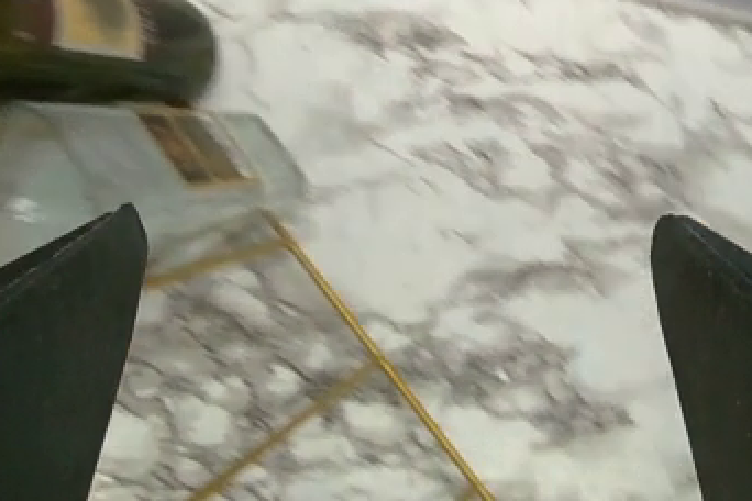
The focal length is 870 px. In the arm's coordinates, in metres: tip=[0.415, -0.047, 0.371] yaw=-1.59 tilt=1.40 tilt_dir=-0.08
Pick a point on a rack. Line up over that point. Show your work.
Rack: pixel (410, 398)
Spot straight below the gripper: (188, 485)
Offset right in the picture ~ 0.117 m
Offset up in the picture ~ 0.051 m
Picture right, in the arm's axes = (cos(yaw), sin(yaw)) = (cos(-1.59), sin(-1.59)) = (-0.019, -1.000)
Picture up, in the arm's axes = (-sin(yaw), cos(yaw)) = (1.000, -0.019)
Move = offset right * picture right + offset up * picture up = 0.117 * (-0.019, -1.000) + 0.051 * (1.000, -0.019) = (0.049, -0.118) m
Target = tip + move = (0.415, -0.047) + (0.049, -0.118) = (0.464, -0.165) m
Length of the move = sqrt(0.049**2 + (-0.118)**2) = 0.128 m
Lined up to begin with (within 0.02 m)? 0.128 >= 0.02, so no
